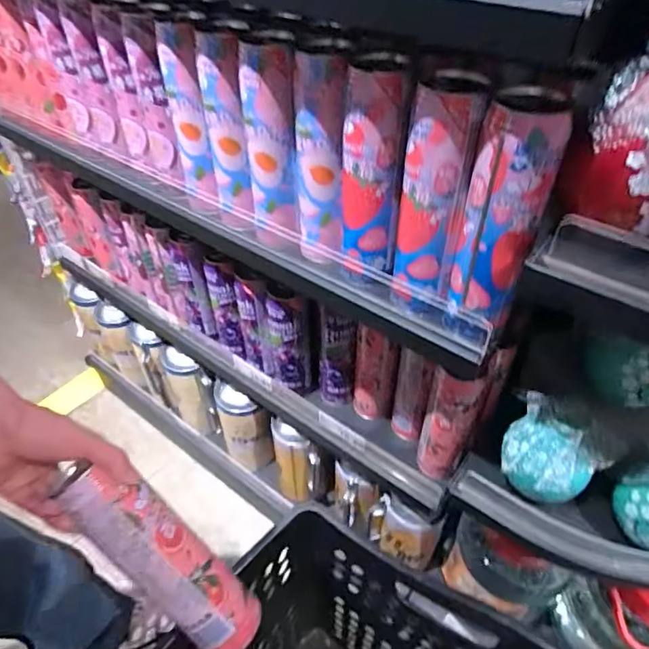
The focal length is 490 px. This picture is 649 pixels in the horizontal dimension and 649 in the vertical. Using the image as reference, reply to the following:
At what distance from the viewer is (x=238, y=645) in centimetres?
46.9

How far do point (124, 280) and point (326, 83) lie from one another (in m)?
0.768

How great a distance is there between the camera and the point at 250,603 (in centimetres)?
48.4

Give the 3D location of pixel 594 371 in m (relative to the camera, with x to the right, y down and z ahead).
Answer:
(0.322, 0.056, 0.587)

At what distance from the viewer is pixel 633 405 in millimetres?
591

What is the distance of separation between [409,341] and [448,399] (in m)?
0.132

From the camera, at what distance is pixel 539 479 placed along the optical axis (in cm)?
56.6

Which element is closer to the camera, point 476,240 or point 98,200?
point 476,240

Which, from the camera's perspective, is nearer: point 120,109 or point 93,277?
point 120,109

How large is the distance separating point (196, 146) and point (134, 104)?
131mm

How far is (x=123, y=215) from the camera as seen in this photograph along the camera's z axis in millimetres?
891

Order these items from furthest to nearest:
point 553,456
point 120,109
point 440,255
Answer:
point 120,109 → point 553,456 → point 440,255

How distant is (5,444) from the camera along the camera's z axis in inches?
14.53

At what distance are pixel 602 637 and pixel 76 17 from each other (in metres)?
1.115

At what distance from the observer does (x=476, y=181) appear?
402 millimetres

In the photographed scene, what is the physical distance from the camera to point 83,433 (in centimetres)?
40.3

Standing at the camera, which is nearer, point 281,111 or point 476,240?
point 476,240

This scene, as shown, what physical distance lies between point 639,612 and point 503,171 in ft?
2.187

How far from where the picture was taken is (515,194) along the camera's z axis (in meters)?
0.384

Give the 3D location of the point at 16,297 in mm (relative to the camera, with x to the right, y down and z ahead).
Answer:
(-1216, -106, 1939)

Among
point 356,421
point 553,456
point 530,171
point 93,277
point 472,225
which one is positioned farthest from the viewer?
point 93,277

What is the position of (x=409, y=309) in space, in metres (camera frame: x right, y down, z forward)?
(0.092, -0.017, 0.532)

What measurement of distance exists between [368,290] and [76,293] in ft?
3.148
